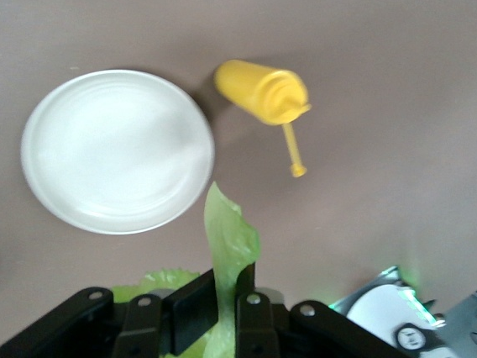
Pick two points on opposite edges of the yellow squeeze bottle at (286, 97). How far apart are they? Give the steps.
Real size ≈ 4.5 cm
Edge pixels: (261, 120), (302, 83)
Apparent size = √((302 − 261)² + (120 − 83)²) = 55 px
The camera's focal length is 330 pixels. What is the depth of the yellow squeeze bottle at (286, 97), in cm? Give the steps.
Distance from the camera = focal length × real size / apparent size = 330 × 4.5 / 55 = 27.0 cm
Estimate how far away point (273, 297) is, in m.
0.141
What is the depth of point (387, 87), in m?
0.489
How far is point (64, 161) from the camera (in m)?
0.362
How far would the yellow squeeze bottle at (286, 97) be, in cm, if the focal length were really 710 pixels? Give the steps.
Distance from the camera = focal length × real size / apparent size = 710 × 4.5 / 55 = 58.1 cm
